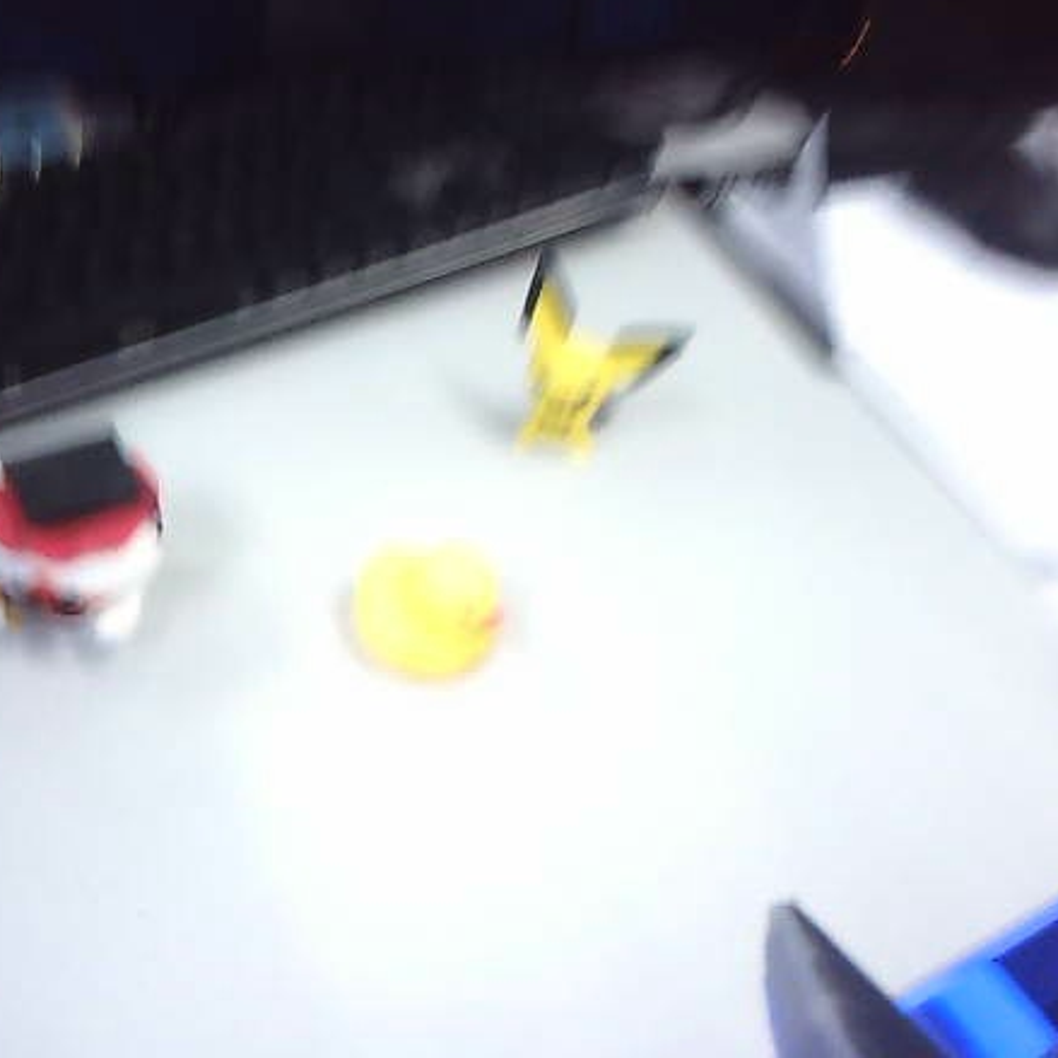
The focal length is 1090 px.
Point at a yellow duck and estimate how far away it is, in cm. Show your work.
Position in the image: (422, 601)
Edge pixels: (426, 548), (426, 678)
Span in the image = 678 - 548 = 130 px
Physical span: about 4.1 cm
Depth = focal length * physical span / span in the image = 1090 * 4.1 / 130 = 34.4 cm
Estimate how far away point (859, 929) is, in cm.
30.1
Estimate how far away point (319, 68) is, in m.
0.638
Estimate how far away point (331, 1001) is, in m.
0.274
